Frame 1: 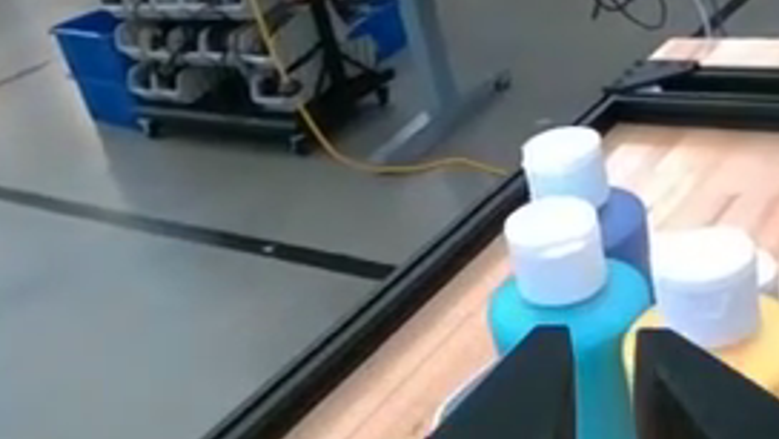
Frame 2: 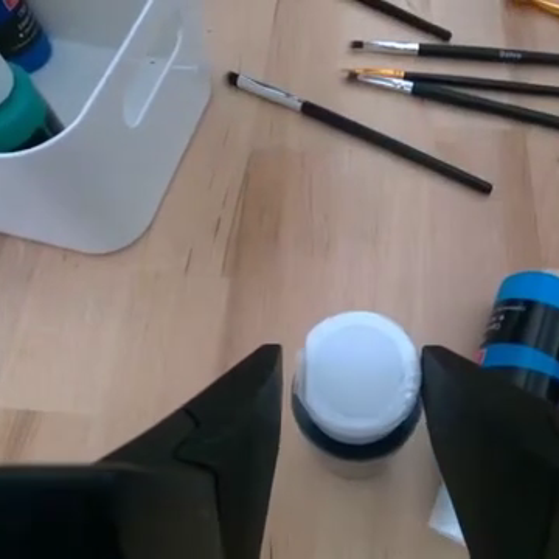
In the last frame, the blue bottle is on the right.
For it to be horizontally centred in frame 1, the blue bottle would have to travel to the left.
